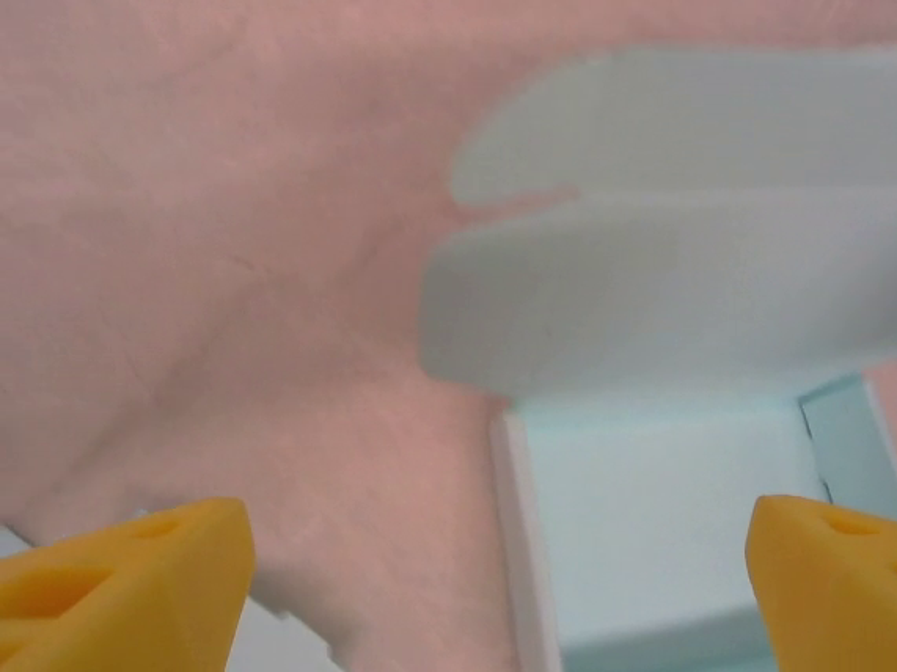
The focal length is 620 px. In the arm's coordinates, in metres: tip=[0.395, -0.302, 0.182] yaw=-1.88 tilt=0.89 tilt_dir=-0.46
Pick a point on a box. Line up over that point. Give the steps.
Box: pixel (783, 223)
Where the gripper would land: (421, 555)
Error right in the picture ~ 0.084 m
Error up in the picture ~ 0.078 m
Picture right, in the arm's axes = (cos(yaw), sin(yaw)) = (cos(-1.88), sin(-1.88)) = (-0.304, -0.953)
Picture up, in the arm's axes = (-sin(yaw), cos(yaw)) = (0.953, -0.304)
Move = error right * picture right + error up * picture up = 0.084 * (-0.304, -0.953) + 0.078 * (0.953, -0.304) = (0.049, -0.104) m
Goal = tip + move = (0.395, -0.302) + (0.049, -0.104) = (0.444, -0.406) m
Length of the move = sqrt(0.049**2 + (-0.104)**2) = 0.115 m
Already lined up (within 0.02 m)? 0.115 >= 0.02, so no
